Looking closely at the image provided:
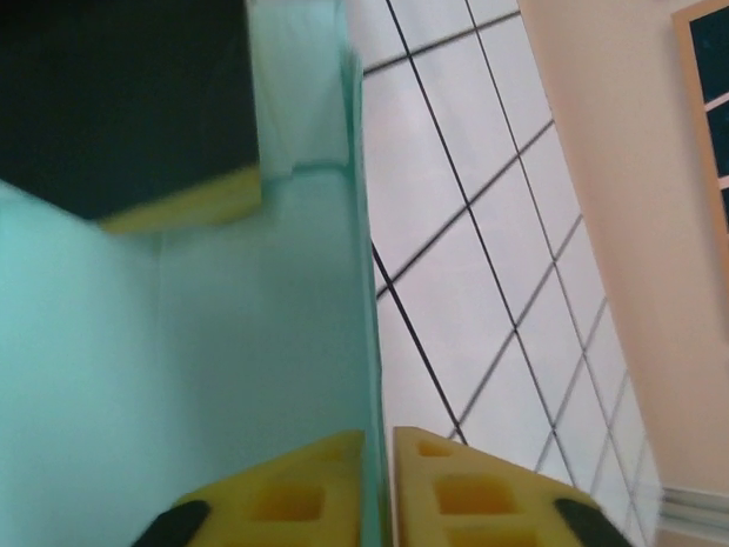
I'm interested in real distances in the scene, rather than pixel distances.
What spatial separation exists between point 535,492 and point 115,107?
0.082 m

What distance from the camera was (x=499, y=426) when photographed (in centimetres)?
30.8

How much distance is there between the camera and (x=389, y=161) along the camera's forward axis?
25.5 centimetres

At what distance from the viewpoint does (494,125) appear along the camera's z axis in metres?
0.349

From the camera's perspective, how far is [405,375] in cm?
24.4

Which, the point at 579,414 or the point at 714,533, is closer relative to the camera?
the point at 579,414

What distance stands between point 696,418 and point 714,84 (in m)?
0.380

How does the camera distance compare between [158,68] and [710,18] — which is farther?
[710,18]

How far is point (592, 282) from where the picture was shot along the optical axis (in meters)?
0.471

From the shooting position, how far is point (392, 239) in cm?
24.9

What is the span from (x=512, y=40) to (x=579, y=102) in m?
0.107

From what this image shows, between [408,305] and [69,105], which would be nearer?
[69,105]

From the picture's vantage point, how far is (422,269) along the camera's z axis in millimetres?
265

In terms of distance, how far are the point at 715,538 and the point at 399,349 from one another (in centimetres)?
60.4

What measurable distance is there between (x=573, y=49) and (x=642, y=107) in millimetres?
83

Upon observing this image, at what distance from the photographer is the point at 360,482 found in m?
0.068

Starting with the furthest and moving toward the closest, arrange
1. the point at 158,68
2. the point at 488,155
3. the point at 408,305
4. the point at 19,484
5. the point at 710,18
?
the point at 710,18, the point at 488,155, the point at 408,305, the point at 19,484, the point at 158,68

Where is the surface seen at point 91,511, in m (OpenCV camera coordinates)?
(-0.084, 0.073, 0.141)

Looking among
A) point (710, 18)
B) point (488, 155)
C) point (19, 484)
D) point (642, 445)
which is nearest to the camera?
point (19, 484)

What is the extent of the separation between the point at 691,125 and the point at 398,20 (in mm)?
305

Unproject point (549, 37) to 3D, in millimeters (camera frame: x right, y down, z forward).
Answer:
(174, -222, 436)

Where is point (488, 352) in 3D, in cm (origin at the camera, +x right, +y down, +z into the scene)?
(8.3, 5.3, 30.9)

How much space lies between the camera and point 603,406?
460mm
